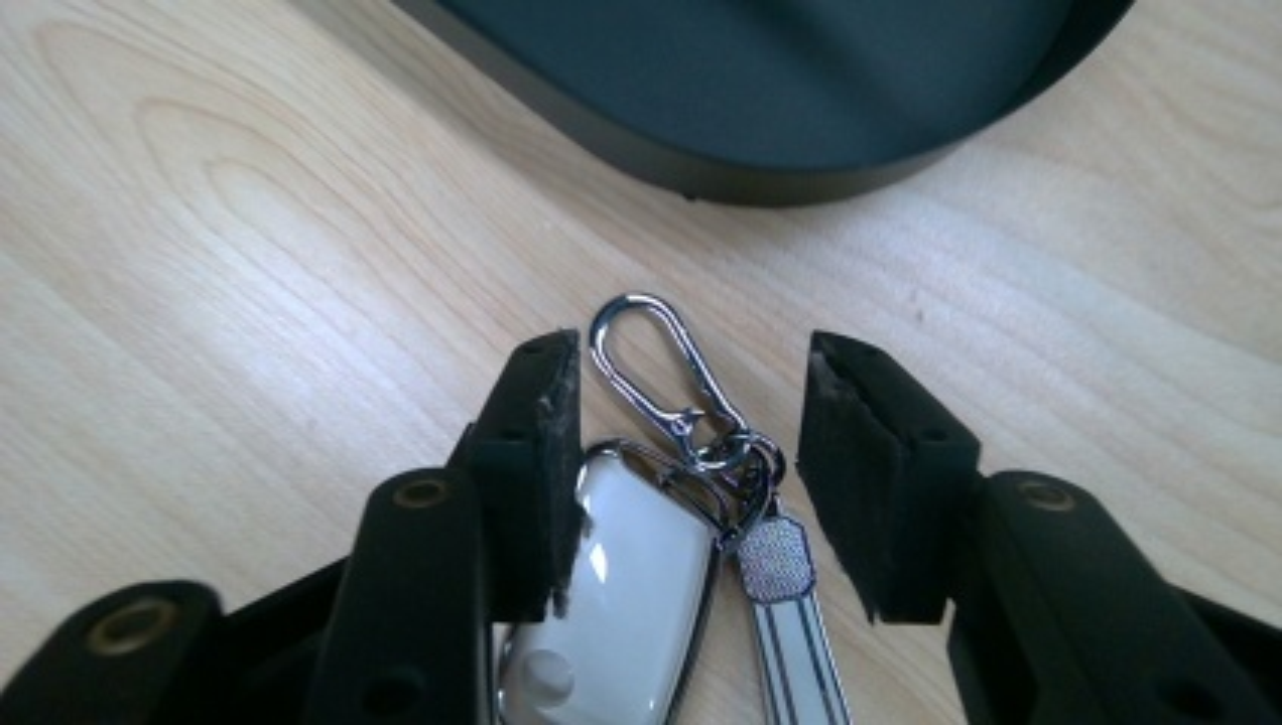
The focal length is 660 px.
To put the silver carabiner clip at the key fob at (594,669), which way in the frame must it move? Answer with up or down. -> down
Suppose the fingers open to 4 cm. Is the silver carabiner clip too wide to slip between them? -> no
